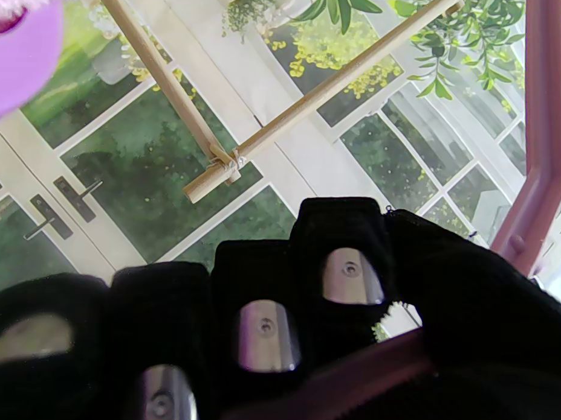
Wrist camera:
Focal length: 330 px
Find the depth of pixel (171,55).
a: 1372 mm
b: 2321 mm
c: 811 mm
d: 479 mm
d
Find the depth of pixel (372,78).
a: 1779 mm
b: 998 mm
c: 3174 mm
d: 559 mm
d
Find the depth of pixel (399,111).
a: 569 mm
b: 264 mm
a
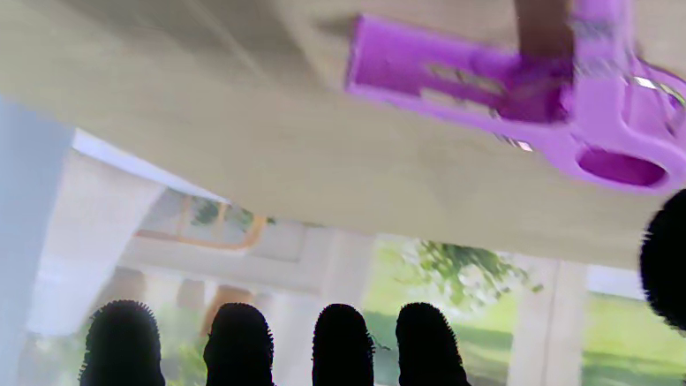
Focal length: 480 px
Find the depth of pixel (458,338).
a: 2416 mm
b: 643 mm
c: 1246 mm
b
Find the depth of pixel (129,64).
a: 168 mm
b: 276 mm
b
Find the depth of pixel (505,301).
a: 641 mm
b: 1046 mm
c: 1705 mm
a
